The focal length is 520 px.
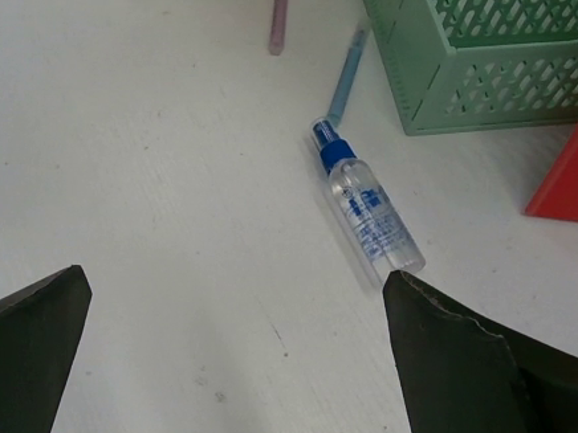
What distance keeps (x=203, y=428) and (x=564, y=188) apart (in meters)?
0.288

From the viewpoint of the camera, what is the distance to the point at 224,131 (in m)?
0.401

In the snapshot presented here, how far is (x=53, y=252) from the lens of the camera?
341 mm

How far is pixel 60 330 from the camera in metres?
0.127

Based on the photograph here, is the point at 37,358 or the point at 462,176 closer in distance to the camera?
the point at 37,358

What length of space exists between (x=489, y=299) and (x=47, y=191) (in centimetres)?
31.8

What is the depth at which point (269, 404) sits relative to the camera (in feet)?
1.018

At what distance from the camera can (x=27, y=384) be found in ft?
0.355

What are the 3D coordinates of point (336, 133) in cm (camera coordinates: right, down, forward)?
(3.4, -6.1, 38.6)

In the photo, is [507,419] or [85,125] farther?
[85,125]

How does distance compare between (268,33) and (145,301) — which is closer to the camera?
(145,301)

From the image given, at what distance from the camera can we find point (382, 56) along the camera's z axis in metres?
0.452

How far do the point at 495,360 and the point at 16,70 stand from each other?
1.431 ft

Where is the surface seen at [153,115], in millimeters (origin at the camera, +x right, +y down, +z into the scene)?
(-107, -79, 401)

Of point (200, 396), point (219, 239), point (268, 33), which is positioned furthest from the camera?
point (268, 33)

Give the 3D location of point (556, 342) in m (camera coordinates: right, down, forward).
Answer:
(0.175, 0.083, 0.348)

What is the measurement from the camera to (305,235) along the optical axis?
366 mm

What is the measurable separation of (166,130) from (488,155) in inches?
9.90

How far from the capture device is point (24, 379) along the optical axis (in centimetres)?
10.7

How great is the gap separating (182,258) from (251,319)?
0.206ft

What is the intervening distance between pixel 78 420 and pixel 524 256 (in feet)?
1.032

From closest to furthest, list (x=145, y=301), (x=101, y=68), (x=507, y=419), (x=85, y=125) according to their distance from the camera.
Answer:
(x=507, y=419) → (x=145, y=301) → (x=85, y=125) → (x=101, y=68)

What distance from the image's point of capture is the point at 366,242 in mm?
349
